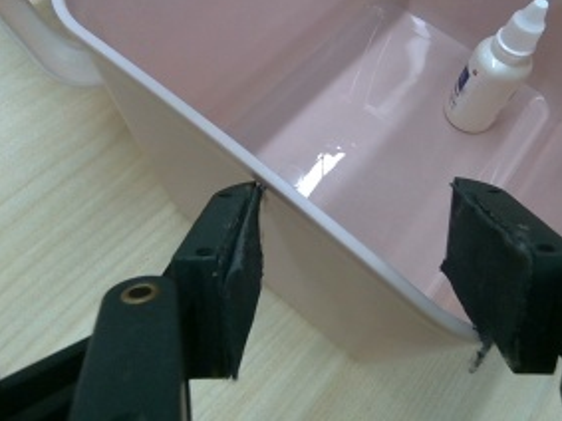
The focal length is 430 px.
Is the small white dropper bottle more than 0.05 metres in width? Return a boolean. False
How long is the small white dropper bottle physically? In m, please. 0.083
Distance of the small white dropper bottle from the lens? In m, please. 0.218
